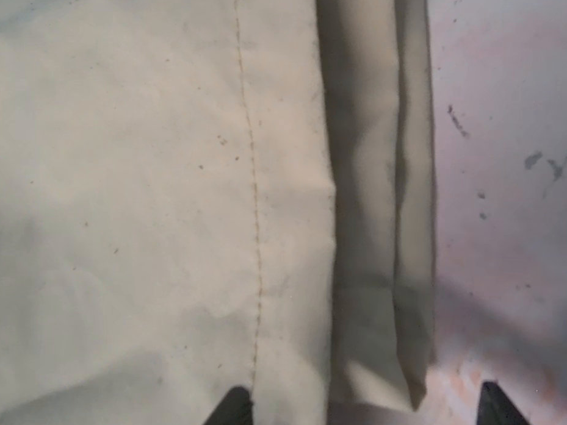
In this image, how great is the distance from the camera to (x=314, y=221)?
4.63 inches

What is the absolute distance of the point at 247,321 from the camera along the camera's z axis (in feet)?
0.44

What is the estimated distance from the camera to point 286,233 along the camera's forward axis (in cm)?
12.4

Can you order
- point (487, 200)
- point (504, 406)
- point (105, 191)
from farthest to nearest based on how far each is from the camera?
1. point (105, 191)
2. point (487, 200)
3. point (504, 406)

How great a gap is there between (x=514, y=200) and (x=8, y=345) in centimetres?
20.3

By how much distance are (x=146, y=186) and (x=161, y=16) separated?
0.05 metres

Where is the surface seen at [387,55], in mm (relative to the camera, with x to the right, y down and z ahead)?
(31, -43, 113)

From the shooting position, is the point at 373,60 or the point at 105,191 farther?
the point at 105,191

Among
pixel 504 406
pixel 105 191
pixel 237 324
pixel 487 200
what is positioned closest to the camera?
pixel 504 406

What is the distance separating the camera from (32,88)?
6.86 inches

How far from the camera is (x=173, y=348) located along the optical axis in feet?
0.50

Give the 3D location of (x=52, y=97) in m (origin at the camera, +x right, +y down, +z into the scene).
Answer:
(-0.084, -0.041, 0.169)

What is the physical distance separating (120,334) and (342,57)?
0.12 metres

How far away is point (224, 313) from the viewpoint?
0.456 feet

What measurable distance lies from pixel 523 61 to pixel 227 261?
0.10 meters

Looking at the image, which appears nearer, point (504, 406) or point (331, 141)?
point (504, 406)

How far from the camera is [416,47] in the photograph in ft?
0.37

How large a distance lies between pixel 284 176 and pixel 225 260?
3.3 centimetres

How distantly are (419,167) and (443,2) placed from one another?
0.05 metres

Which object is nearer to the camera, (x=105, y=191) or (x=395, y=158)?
(x=395, y=158)

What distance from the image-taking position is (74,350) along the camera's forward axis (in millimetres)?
179

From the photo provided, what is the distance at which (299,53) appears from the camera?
11.3 cm

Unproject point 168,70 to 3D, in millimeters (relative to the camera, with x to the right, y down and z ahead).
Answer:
(-36, -43, 138)
